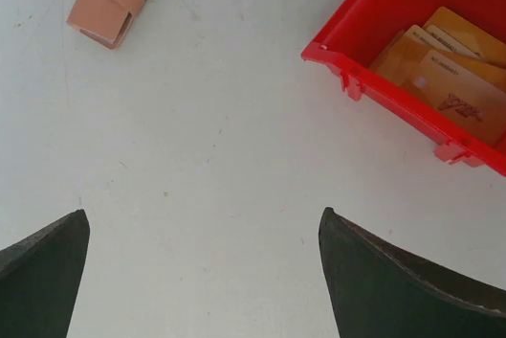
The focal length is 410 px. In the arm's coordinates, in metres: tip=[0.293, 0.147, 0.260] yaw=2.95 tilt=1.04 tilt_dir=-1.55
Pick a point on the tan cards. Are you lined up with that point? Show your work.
Tan cards: pixel (467, 98)
Going straight down, the gripper lands at: (296, 221)
Error right in the picture ≈ 0.143 m
Error up in the picture ≈ 0.099 m
Picture right, in the arm's axes = (cos(yaw), sin(yaw)) = (cos(2.95), sin(2.95)) = (-0.982, 0.190)
Picture up, in the arm's axes = (-sin(yaw), cos(yaw)) = (-0.190, -0.982)
Move = error right × picture right + error up × picture up = 0.143 × (-0.982, 0.190) + 0.099 × (-0.190, -0.982) = (-0.159, -0.070) m
Target = tip + move = (0.293, 0.147) + (-0.159, -0.070) = (0.134, 0.077) m
Distance to move = √((-0.159)² + (-0.070)²) = 0.174 m
Lined up (within 0.02 m)? 0.174 ≥ 0.02, so no
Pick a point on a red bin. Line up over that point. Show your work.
Red bin: pixel (363, 11)
Going straight down, the gripper lands at: (296, 221)
Error right in the picture ≈ 0.066 m
Error up in the picture ≈ 0.177 m
Picture right, in the arm's axes = (cos(yaw), sin(yaw)) = (cos(2.95), sin(2.95)) = (-0.982, 0.190)
Picture up, in the arm's axes = (-sin(yaw), cos(yaw)) = (-0.190, -0.982)
Move = error right × picture right + error up × picture up = 0.066 × (-0.982, 0.190) + 0.177 × (-0.190, -0.982) = (-0.098, -0.161) m
Target = tip + move = (0.293, 0.147) + (-0.098, -0.161) = (0.195, -0.014) m
Distance to move = √((-0.098)² + (-0.161)²) = 0.188 m
Lined up before moving (within 0.02 m)? 0.188 ≥ 0.02, so no
